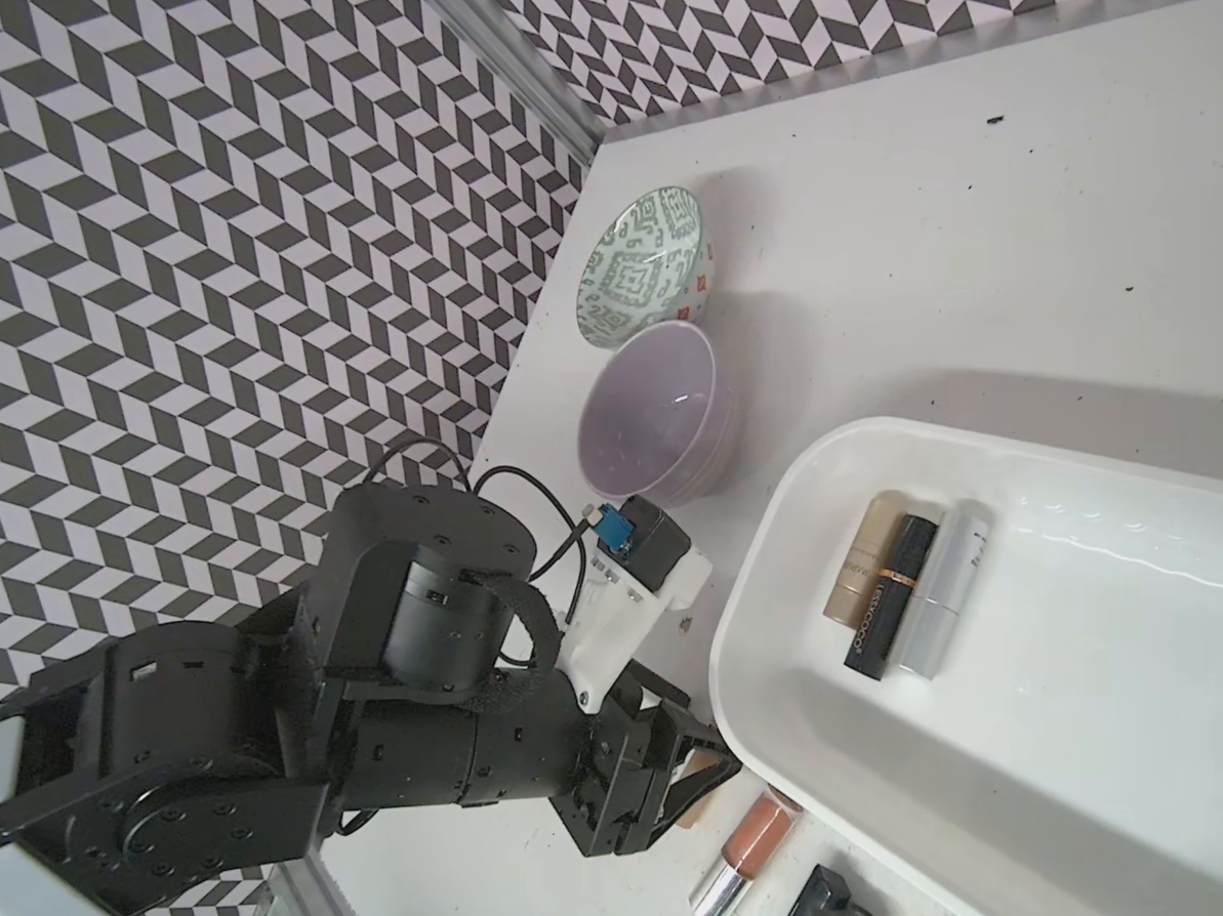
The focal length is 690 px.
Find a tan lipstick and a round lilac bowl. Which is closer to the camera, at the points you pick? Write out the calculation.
Tan lipstick: at (860, 574), depth ~ 34.7 cm
Round lilac bowl: at (649, 420), depth ~ 49.1 cm
Compare the depths: 34.7 < 49.1
Answer: tan lipstick
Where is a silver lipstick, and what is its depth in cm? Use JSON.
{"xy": [947, 592], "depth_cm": 32.7}
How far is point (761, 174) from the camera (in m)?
0.51
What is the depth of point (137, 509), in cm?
54.3
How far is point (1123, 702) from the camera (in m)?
0.28
